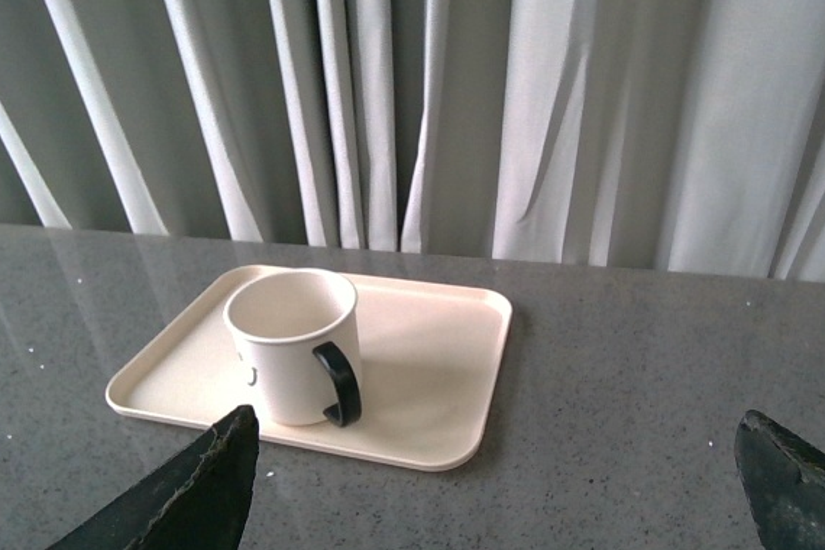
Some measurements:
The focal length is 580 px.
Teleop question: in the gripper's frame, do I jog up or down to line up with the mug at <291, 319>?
down
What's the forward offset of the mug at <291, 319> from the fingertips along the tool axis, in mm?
~311 millimetres
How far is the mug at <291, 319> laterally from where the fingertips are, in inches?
5.3 inches to the left
